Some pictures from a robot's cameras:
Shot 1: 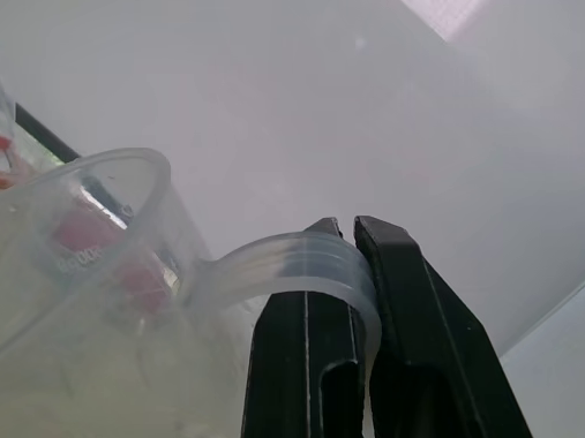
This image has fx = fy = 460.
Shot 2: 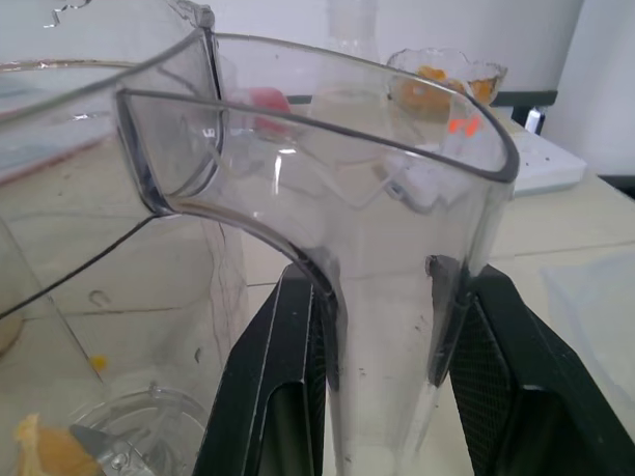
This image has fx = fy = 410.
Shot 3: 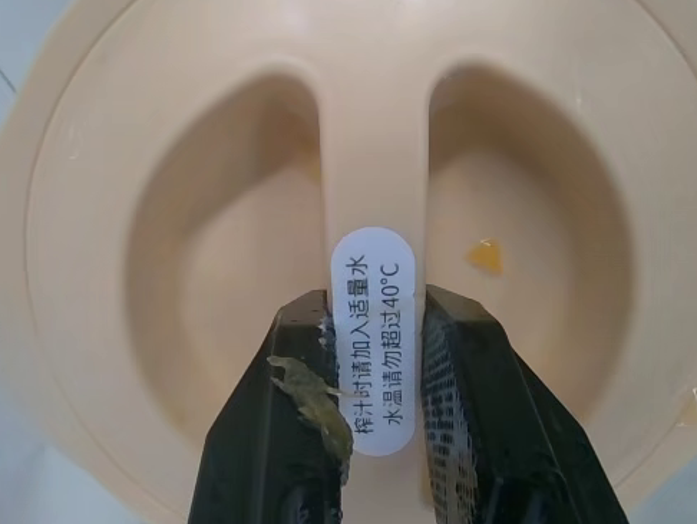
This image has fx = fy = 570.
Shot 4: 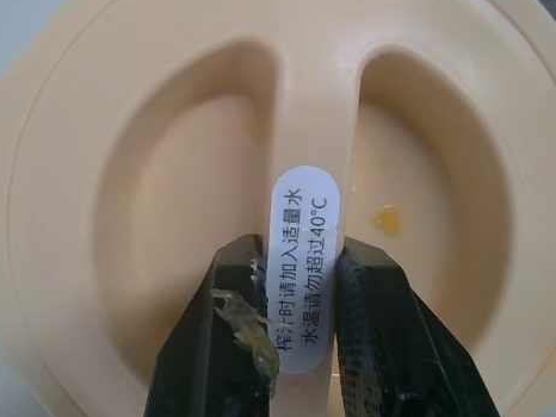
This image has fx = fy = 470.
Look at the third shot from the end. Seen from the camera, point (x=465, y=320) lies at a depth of 7.3 cm.
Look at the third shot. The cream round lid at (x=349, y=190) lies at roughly 8.8 cm from the camera.
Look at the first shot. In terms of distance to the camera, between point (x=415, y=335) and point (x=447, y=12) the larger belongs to point (x=447, y=12).
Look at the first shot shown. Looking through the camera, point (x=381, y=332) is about 6.6 cm away.
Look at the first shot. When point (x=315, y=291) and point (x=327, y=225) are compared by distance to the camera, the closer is point (x=315, y=291).
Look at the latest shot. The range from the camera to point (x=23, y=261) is 9.2 cm.
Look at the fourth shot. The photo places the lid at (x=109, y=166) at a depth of 9.5 cm.
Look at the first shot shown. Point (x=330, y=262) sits 7.2 cm from the camera.
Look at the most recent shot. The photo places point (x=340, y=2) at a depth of 9.7 cm.
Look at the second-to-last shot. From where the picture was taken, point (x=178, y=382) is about 10.9 cm away.
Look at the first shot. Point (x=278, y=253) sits 7.6 cm from the camera.
